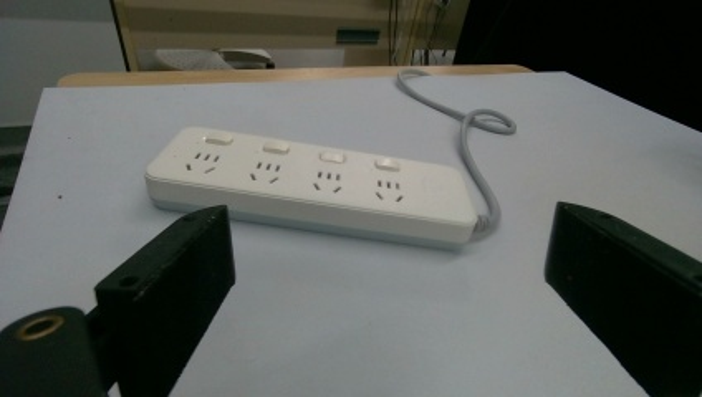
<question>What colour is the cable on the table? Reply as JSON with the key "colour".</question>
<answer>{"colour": "grey"}</answer>
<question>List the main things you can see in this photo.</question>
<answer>Power strip with cable, table, black gripper jaws</answer>
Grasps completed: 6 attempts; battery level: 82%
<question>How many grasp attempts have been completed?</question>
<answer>6 grasp attempts have been completed.</answer>
<question>Could you estimate how far pixel x=209, y=134 is from the camera? Reply in plain English.</question>
<answer>The camera sees pixel x=209, y=134 at a depth of 262 millimetres.</answer>
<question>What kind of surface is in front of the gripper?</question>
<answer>A plain, pale tabletop</answer>
